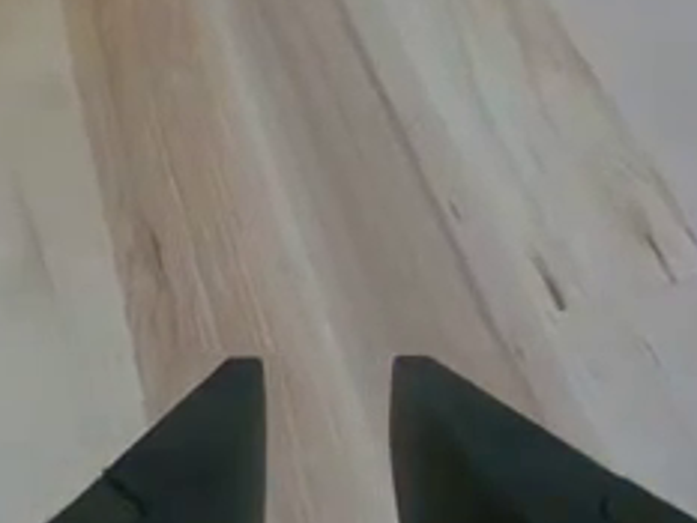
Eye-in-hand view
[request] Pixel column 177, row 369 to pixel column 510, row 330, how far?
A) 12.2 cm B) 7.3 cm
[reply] B)
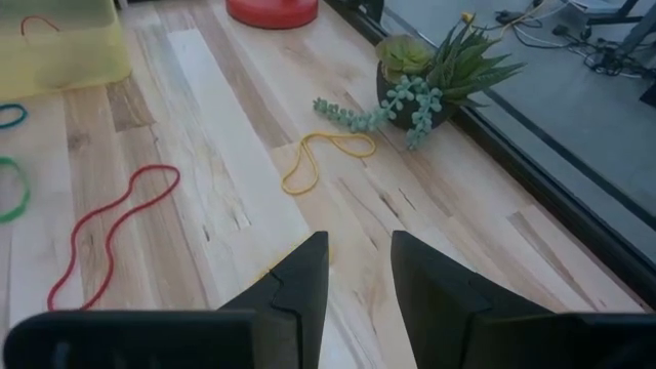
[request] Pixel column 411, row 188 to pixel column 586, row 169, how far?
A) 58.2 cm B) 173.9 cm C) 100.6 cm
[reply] B)
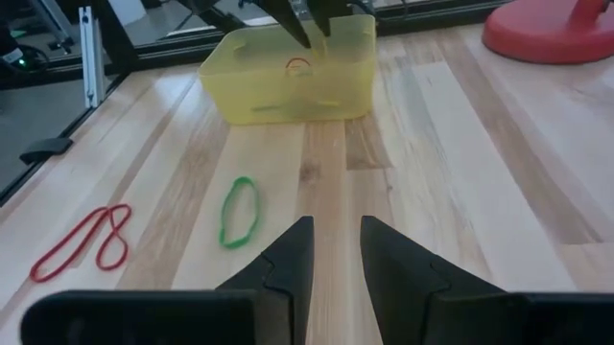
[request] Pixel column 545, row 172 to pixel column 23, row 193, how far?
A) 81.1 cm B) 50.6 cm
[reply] B)
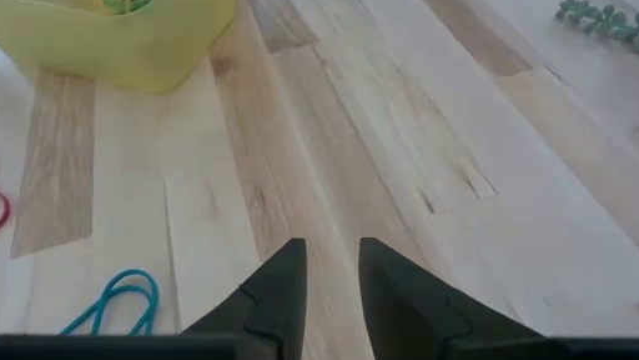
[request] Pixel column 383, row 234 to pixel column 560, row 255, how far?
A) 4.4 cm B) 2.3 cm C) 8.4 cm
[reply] C)
